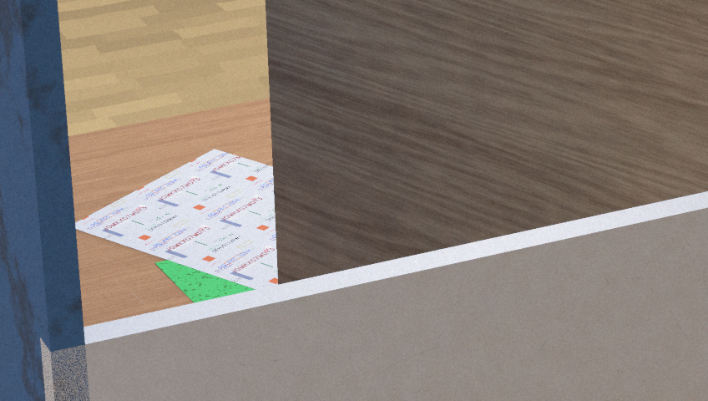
* **the spot at pixel 231,226 distance from viewpoint:** 250 cm
* **lens-to-spot at pixel 143,341 distance:** 151 cm
* **the spot at pixel 266,219 depth from viewpoint:** 251 cm
* **the spot at pixel 269,198 distance from viewpoint:** 255 cm
* **the spot at pixel 563,225 distance from viewpoint:** 161 cm
* **camera-to-spot at pixel 250,96 distance:** 464 cm
